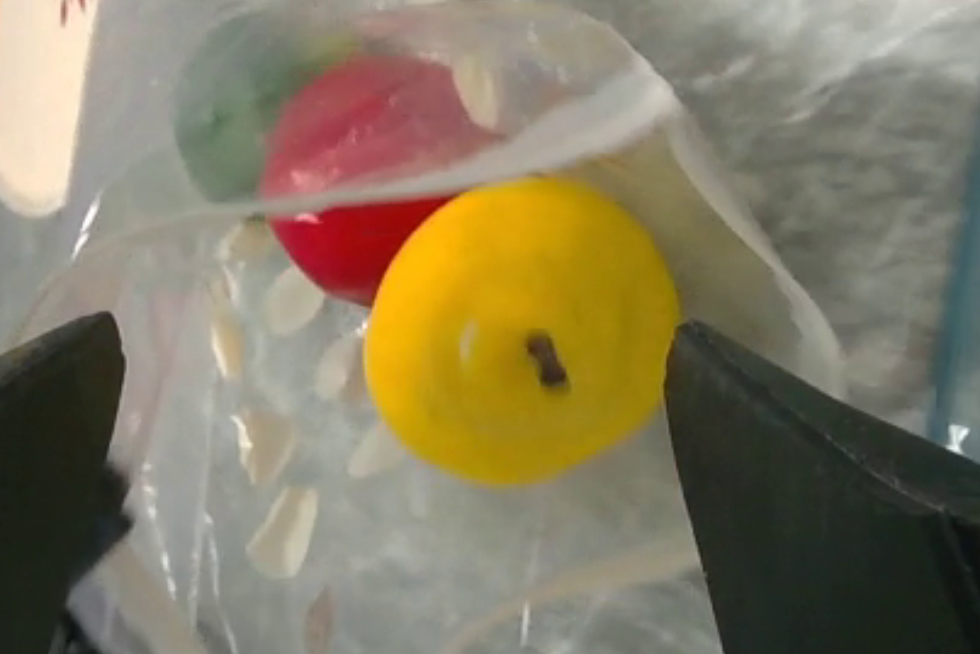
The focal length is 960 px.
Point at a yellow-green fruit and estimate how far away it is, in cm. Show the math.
Pixel: (528, 314)
Edges: (453, 199), (583, 460)
Apparent size = √((583 − 453)² + (460 − 199)²) = 292 px
Real size ≈ 7.3 cm
Distance = focal length × real size ÷ apparent size = 960 × 7.3 ÷ 292 = 24.0 cm
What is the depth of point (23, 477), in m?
0.12
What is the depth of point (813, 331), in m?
0.24
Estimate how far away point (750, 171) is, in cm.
25.4
